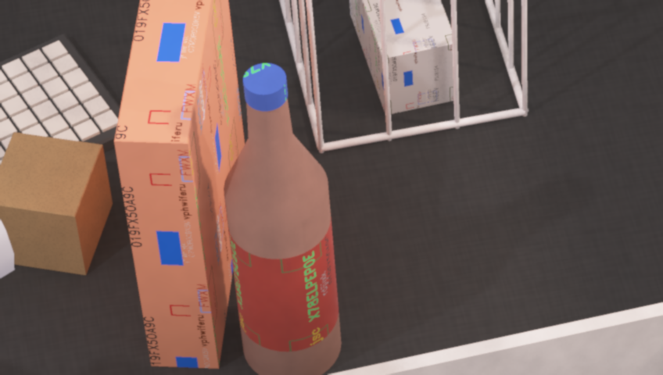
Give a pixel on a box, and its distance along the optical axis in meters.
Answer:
(180, 173), 2.045 meters

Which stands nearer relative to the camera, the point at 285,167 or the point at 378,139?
the point at 285,167

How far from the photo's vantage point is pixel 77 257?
226.9 centimetres

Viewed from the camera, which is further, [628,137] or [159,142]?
[628,137]

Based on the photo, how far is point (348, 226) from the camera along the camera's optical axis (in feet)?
7.560

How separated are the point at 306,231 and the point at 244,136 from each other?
31.0 cm

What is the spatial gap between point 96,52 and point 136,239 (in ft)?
1.236

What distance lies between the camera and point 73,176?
7.403ft

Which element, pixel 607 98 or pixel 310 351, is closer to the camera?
pixel 310 351

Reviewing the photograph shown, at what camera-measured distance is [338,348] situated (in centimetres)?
221.4

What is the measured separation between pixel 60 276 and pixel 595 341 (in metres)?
0.456

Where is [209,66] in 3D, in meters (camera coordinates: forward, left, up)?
(2.115, 0.089, 0.089)

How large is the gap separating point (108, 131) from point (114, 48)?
109 millimetres

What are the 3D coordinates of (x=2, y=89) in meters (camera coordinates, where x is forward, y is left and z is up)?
(2.400, 0.274, 0.082)

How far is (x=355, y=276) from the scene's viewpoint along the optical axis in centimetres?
227.0

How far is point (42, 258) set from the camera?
7.485ft

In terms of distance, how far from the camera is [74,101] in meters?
2.387

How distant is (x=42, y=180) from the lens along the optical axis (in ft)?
7.400
